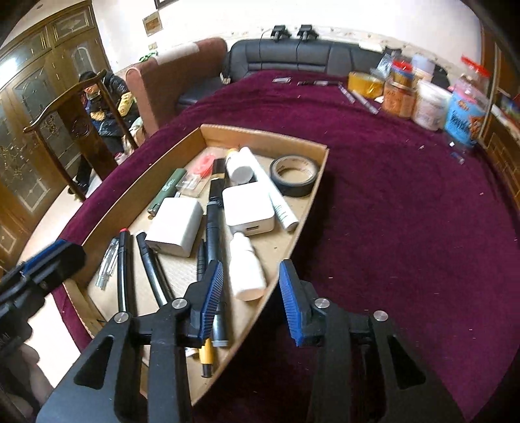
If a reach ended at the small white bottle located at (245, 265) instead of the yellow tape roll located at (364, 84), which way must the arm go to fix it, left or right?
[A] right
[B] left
[A] right
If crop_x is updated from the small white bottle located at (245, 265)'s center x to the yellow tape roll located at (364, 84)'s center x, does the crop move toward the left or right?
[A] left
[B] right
[B] right
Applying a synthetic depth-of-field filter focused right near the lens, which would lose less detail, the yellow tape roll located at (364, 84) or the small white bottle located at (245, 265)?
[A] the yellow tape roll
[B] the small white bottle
[B] the small white bottle
